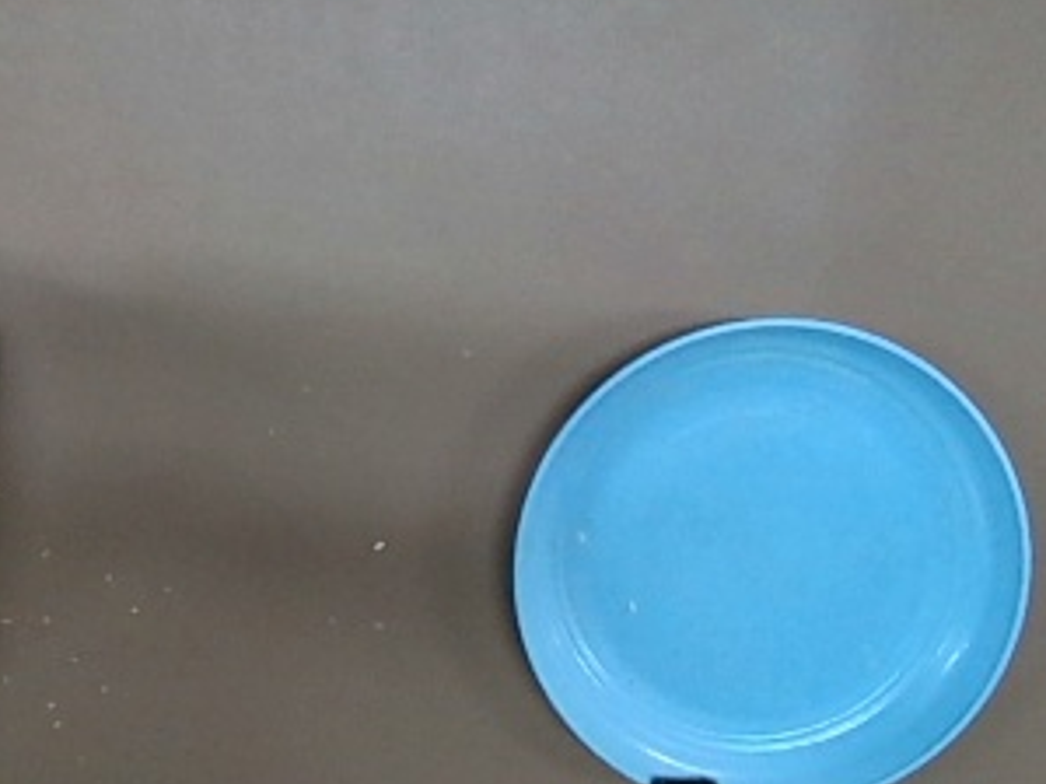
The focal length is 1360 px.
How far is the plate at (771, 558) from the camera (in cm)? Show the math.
Physical size ≈ 19.7 cm
Edges: (531, 492), (1015, 632)
Size in the image = √((1015 − 531)² + (632 − 492)²) = 504 px
Depth = focal length × physical size / size in the image = 1360 × 19.7 / 504 = 53.2 cm
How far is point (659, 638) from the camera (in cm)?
54.2
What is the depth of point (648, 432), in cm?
53.1
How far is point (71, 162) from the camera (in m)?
0.530
